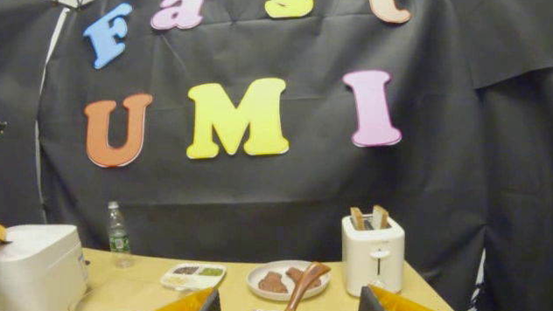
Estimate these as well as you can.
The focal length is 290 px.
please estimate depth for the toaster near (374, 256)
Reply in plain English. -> In camera coordinates, the toaster near (374, 256) has a depth of 508mm.
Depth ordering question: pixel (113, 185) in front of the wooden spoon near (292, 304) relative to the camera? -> no
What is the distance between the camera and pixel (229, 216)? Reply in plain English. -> The camera is separated from pixel (229, 216) by 946mm.
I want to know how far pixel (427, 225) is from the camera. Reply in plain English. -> Relative to the camera, pixel (427, 225) sits at a depth of 875mm.
